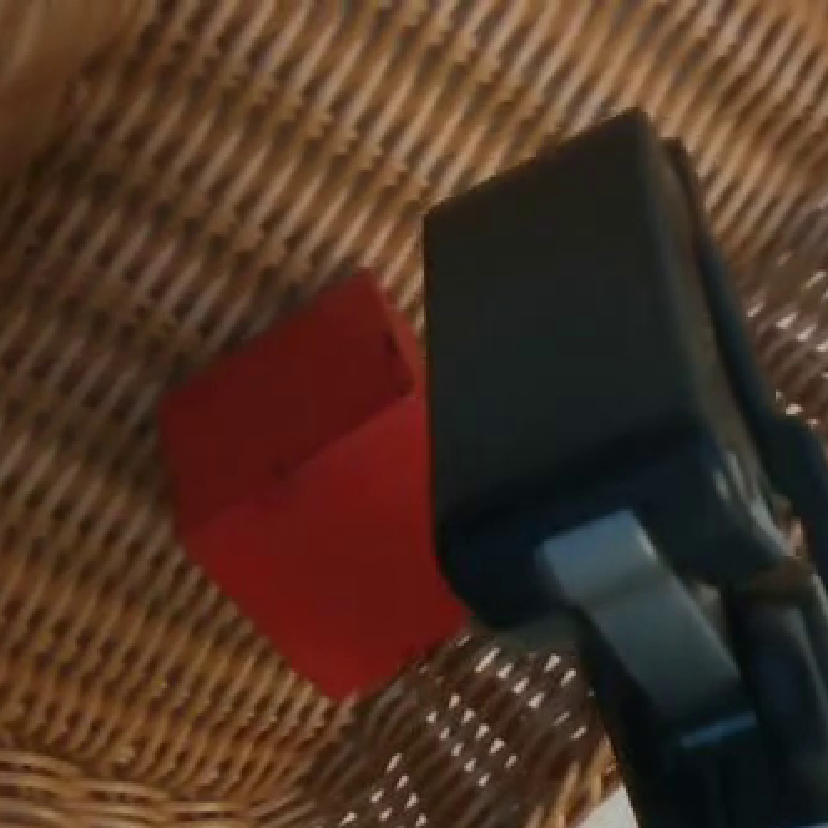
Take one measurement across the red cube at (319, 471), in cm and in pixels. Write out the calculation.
True size: about 6.8 cm
Edge pixels: (238, 348), (433, 646)
Apparent size = sqrt((433 - 238)^2 + (646 - 348)^2) = 356 px
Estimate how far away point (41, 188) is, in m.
0.271
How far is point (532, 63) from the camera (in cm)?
27.8
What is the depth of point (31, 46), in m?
0.222
